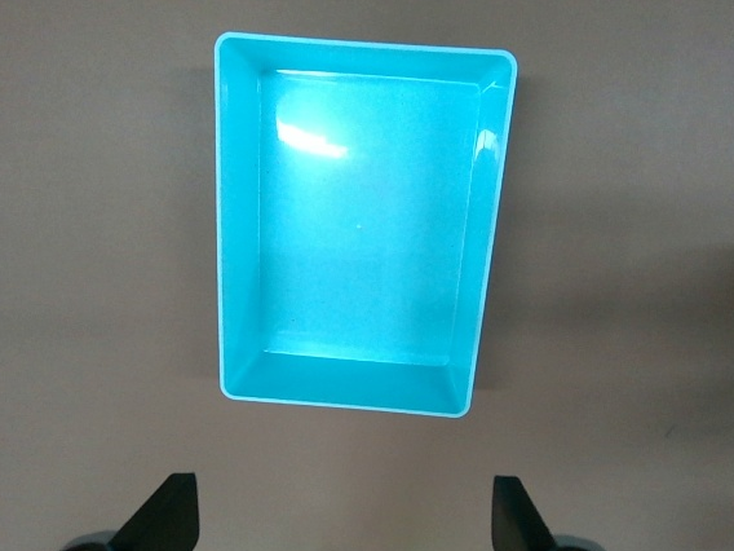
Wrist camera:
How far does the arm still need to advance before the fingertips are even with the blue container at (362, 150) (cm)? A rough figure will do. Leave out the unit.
37

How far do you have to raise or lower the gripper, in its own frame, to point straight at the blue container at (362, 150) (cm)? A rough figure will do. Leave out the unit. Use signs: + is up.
20

